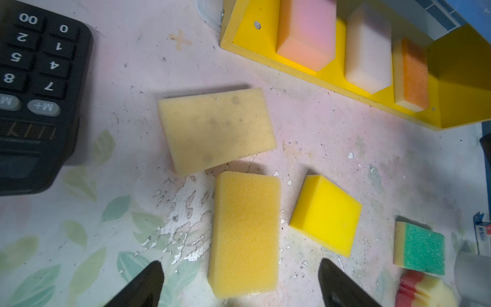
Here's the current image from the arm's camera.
If the photo were rotated 90 degrees counterclockwise, would the black calculator appear above or below the long yellow sponge seen at 245,231? Below
After the wrist spins the camera half a turn around its viewing axis, where would the black calculator be relative to the square yellow sponge seen at 328,215: left or right? Right
Suppose a depth-based mist overlay is applied to the picture. Which of the black calculator or the square yellow sponge seen at 328,215 would be hidden less by the mist? The black calculator
If the black calculator were moved to exactly where the square yellow sponge seen at 328,215 is, would it look smaller in the photo? Yes
